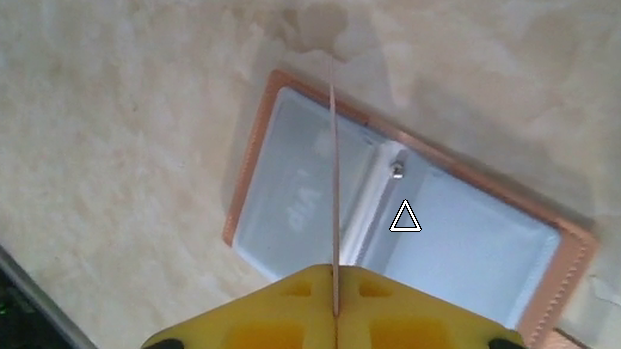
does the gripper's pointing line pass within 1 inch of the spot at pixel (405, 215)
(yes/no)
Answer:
no
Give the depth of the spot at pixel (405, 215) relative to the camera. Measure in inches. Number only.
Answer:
7.7
